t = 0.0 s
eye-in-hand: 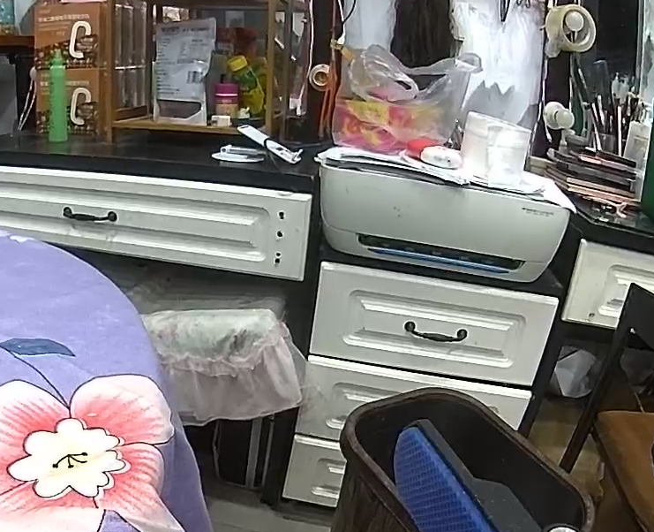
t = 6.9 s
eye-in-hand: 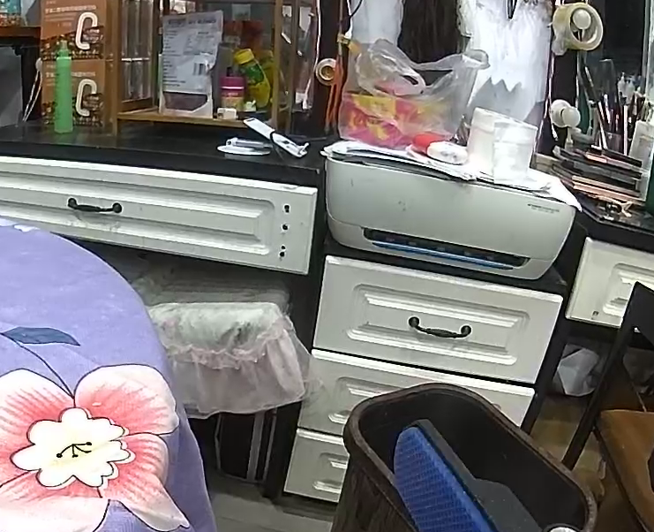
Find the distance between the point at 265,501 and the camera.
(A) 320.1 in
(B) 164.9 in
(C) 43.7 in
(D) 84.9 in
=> (C) 43.7 in
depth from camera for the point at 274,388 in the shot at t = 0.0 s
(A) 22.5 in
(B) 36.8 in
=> (B) 36.8 in
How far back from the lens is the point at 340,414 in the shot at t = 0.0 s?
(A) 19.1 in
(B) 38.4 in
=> (B) 38.4 in
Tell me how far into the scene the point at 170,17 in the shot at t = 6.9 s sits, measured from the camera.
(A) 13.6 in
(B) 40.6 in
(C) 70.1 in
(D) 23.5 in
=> (B) 40.6 in
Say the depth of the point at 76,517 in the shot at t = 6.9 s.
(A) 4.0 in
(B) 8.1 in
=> (B) 8.1 in
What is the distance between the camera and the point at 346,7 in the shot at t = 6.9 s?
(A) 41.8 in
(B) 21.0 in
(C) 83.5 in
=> (A) 41.8 in
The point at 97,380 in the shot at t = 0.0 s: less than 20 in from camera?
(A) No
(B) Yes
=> (B) Yes
